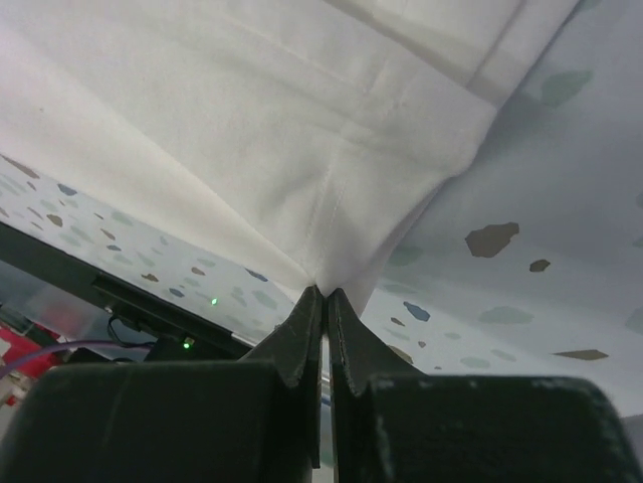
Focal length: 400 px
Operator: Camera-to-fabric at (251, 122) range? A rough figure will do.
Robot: 123 millimeters
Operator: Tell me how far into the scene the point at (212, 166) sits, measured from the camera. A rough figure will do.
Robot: 146 millimeters
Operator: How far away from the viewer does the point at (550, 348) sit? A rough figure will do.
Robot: 159 millimeters
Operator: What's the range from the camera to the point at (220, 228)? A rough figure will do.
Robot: 184 millimeters
